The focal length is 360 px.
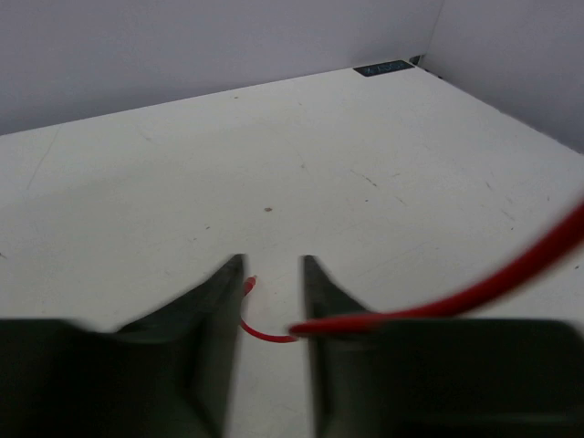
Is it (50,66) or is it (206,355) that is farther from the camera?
(50,66)

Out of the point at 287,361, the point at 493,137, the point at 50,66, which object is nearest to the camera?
the point at 287,361

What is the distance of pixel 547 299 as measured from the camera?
27.3cm

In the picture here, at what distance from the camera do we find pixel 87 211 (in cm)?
30.3

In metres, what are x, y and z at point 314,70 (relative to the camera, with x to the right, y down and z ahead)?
(0.043, -0.226, 0.530)

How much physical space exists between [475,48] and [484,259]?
42.5 cm

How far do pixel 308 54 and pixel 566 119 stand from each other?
0.37 metres

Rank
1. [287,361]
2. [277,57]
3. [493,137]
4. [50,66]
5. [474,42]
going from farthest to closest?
[474,42], [277,57], [493,137], [50,66], [287,361]

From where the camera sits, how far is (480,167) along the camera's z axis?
15.45 inches

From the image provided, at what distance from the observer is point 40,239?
279 mm

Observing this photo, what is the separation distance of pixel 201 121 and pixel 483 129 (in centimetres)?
35.2

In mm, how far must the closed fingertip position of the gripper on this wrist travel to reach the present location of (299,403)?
108

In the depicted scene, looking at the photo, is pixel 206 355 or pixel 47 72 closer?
pixel 206 355

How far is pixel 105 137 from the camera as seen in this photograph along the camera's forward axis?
37.8cm

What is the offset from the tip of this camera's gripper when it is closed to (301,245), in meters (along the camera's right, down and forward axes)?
(0.019, 0.002, 0.145)

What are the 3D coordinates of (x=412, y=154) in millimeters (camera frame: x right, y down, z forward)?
(143, -76, 400)

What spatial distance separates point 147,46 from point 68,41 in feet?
0.25

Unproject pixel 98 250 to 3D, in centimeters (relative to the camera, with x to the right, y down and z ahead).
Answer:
(-14.5, 2.2, 27.5)

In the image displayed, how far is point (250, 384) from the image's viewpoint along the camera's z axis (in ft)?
0.70

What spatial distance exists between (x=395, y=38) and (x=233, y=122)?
0.34 m

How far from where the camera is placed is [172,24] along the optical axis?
1.284 feet

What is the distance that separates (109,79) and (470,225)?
1.328 feet

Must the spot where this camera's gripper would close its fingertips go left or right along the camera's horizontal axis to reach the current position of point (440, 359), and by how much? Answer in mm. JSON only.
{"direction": "right", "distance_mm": 19}

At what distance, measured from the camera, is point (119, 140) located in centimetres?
37.6

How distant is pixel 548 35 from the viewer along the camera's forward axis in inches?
18.69

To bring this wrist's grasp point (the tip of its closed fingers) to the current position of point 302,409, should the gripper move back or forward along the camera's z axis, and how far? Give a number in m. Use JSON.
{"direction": "forward", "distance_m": 0.058}

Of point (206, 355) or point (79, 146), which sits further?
point (79, 146)
